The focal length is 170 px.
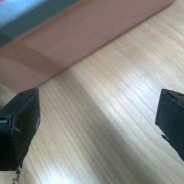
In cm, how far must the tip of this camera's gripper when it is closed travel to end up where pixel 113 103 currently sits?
5.8

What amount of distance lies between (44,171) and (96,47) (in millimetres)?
142

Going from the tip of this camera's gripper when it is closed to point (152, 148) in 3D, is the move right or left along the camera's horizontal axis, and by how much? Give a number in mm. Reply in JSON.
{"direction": "right", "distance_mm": 48}

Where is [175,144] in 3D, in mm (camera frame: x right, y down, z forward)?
(41, 26, 85)

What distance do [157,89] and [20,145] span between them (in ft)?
0.448

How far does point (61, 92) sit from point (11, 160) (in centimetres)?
12.3

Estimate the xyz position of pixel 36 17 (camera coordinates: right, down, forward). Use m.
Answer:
(-0.043, -0.058, 0.126)

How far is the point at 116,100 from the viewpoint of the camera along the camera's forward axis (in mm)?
168

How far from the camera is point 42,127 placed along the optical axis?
169 mm

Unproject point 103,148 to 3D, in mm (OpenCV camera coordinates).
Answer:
(10, 50, 148)

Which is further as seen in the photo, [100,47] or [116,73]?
[100,47]

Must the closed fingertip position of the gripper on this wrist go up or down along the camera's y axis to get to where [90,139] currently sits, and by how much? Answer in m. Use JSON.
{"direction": "down", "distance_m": 0.038}

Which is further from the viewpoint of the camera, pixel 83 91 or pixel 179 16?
pixel 179 16

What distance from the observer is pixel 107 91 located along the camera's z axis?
17.4 cm

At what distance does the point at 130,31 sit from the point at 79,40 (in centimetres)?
7.3

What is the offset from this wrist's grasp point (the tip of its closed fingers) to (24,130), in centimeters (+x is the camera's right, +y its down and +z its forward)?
(-3.3, 1.1, -3.9)

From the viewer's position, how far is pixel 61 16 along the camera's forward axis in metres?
0.138

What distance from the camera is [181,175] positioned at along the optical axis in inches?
5.04

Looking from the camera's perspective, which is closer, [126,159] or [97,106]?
[126,159]

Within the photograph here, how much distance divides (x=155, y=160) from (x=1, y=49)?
6.04 inches

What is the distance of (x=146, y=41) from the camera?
0.644ft

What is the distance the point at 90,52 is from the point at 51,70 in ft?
0.168

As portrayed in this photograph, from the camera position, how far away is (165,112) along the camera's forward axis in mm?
93

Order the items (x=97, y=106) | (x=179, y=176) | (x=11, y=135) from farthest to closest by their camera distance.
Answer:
(x=97, y=106) > (x=179, y=176) > (x=11, y=135)

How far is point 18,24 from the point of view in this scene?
4.83 inches

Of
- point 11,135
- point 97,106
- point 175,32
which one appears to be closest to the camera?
point 11,135

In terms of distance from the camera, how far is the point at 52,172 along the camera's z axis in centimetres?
14.6
